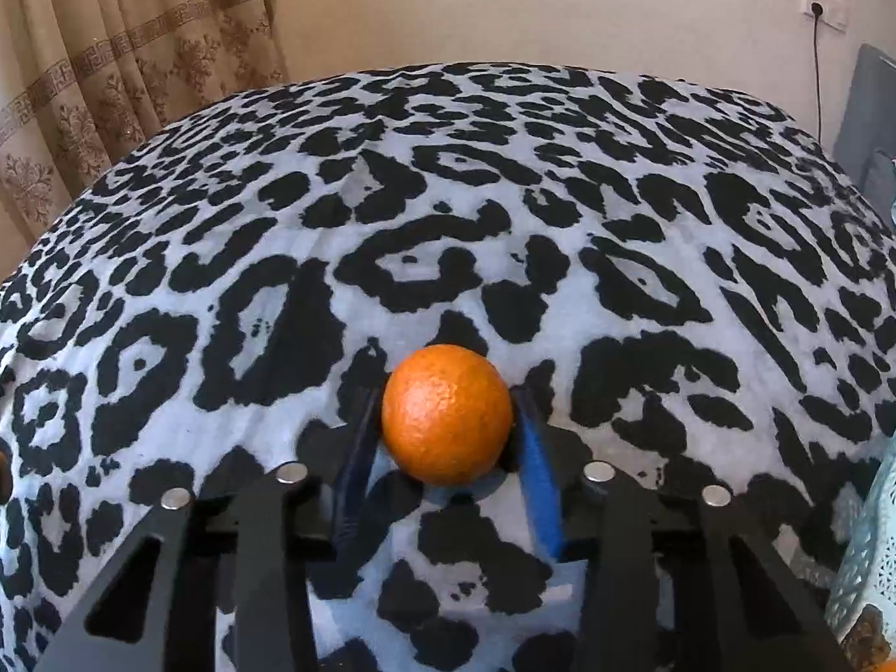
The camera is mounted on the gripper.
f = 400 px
Along the camera's viewing axis, the orange at (x=447, y=401) is 3.8 inches out.
The width of the orange at (x=447, y=401) is 1.4 inches.
